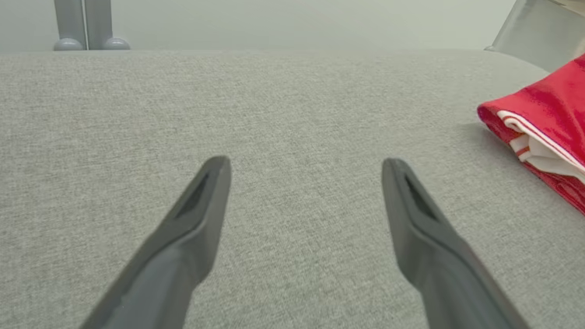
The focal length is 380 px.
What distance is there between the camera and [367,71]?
378 mm

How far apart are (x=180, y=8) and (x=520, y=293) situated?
591mm

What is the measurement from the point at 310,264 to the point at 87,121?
15.2 centimetres

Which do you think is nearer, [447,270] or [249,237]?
[447,270]

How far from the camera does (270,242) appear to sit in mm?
180

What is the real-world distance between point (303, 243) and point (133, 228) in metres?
0.078

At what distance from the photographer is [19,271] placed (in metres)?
0.143

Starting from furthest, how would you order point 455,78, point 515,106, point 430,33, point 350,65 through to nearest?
point 430,33, point 455,78, point 350,65, point 515,106

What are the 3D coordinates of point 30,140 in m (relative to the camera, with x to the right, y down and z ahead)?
(-0.138, -0.013, 0.197)

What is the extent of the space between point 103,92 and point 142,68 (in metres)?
0.051

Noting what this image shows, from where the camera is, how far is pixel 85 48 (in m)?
0.572

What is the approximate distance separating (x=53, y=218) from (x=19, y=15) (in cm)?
48.7

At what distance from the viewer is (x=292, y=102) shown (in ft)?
0.942

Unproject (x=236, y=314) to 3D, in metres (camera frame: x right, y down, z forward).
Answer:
(-0.022, 0.059, 0.151)

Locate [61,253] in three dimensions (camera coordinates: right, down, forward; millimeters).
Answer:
(-93, 36, 153)

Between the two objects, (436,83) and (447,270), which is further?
(436,83)

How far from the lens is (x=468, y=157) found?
0.282 metres

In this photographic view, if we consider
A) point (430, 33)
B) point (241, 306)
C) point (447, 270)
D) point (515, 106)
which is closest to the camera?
point (447, 270)

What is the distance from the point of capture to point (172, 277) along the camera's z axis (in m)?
0.072

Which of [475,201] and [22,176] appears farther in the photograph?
[475,201]

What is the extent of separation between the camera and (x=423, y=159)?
0.871ft

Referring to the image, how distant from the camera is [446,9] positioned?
87.4cm

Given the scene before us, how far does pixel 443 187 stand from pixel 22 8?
0.574m
